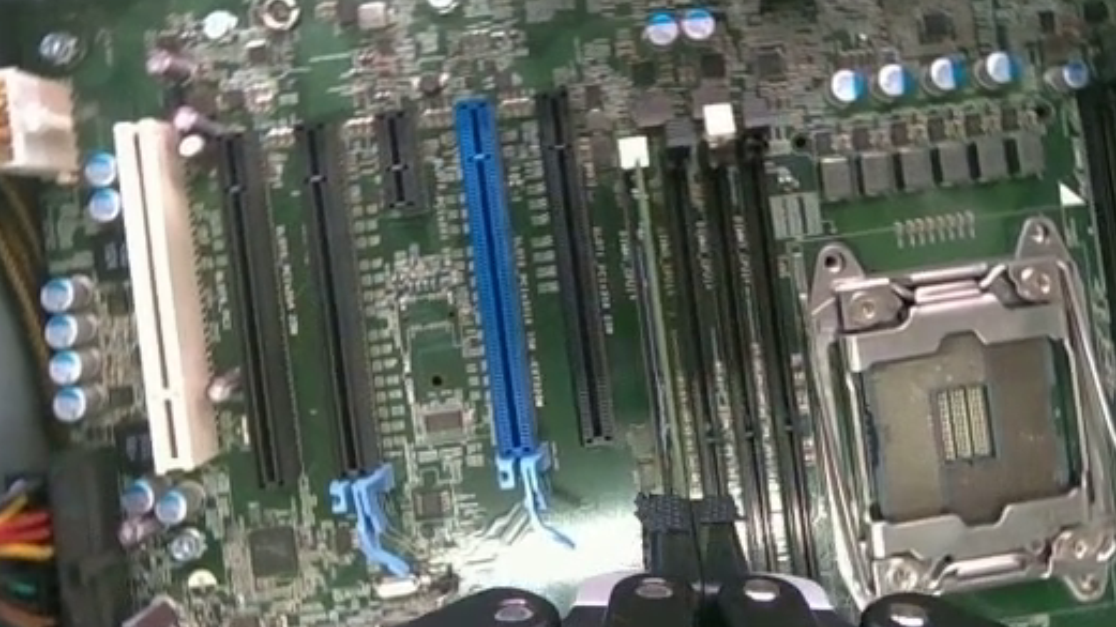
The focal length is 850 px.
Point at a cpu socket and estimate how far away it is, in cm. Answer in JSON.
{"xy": [964, 431], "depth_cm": 22.1}
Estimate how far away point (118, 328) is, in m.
0.22
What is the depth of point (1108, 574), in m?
0.22
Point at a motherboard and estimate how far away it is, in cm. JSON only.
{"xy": [489, 245], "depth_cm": 21.2}
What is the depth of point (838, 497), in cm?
22.0
